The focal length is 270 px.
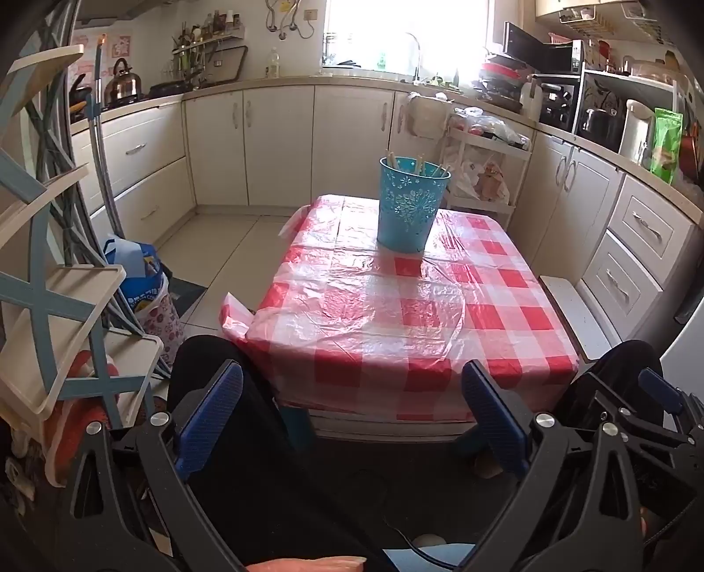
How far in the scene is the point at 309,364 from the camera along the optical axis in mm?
317

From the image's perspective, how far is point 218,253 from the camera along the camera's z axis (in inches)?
47.12

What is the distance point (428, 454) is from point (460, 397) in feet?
1.308

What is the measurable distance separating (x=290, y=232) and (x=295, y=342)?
47.9 cm

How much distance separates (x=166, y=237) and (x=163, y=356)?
86.7 cm

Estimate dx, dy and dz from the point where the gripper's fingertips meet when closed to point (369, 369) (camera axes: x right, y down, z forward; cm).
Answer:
(2.4, 6.3, 18.1)

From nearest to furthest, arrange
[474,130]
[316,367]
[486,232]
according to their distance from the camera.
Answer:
[316,367] < [486,232] < [474,130]

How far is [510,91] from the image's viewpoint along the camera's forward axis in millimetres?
1041

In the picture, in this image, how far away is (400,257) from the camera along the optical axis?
1.644 ft

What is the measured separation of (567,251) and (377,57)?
5.180 feet

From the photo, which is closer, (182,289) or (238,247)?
(182,289)

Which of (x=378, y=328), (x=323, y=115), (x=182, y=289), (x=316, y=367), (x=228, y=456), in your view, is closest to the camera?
(x=228, y=456)

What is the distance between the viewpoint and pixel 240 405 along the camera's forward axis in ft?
0.831

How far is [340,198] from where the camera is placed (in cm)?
69.1

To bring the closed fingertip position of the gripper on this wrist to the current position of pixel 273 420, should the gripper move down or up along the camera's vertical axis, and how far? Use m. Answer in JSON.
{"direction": "down", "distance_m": 0.118}

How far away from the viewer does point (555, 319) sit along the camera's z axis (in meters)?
0.388

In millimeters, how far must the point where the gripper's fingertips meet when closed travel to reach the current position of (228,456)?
198

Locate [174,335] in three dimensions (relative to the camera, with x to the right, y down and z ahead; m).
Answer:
(-0.538, 0.149, 0.699)

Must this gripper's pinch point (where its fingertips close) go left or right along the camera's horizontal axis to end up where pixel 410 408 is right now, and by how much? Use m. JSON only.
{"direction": "right", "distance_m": 0.085}

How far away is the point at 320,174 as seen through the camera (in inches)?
51.53

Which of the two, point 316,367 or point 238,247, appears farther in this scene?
point 238,247

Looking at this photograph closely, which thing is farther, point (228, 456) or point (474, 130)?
point (474, 130)

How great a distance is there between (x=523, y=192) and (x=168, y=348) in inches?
67.00

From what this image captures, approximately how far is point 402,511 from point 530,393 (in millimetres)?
431

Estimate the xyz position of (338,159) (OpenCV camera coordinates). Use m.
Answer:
(-0.057, -0.637, 1.253)

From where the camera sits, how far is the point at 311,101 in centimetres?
106.2

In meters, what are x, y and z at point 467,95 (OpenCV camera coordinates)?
(0.672, -1.089, 1.143)
